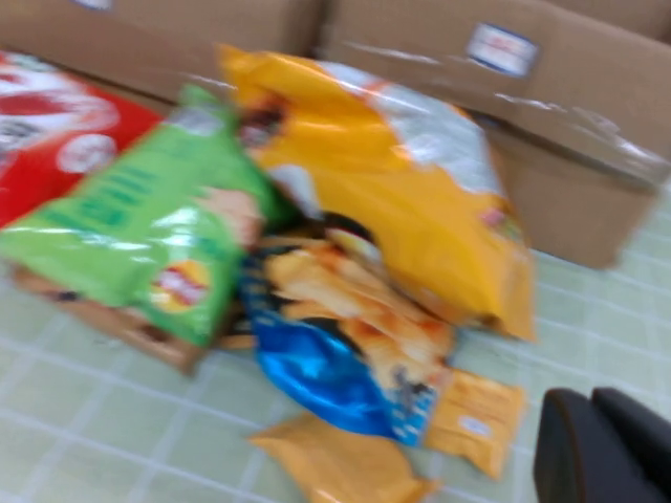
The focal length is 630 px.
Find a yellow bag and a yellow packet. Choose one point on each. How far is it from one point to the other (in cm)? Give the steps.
Yellow bag: at (381, 161), depth ≈ 34.6 cm
Yellow packet: at (478, 413), depth ≈ 35.6 cm
Difference in the image plane ≈ 15.0 cm
Depth difference = 35.6 - 34.6 = 1.0 cm
Straight-line distance = √(difference in the image plane² + depth difference²) = √(15.0² + 1.0²) = 15.0 cm
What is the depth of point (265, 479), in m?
0.331
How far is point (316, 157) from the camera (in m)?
0.354
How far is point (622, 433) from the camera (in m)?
0.097
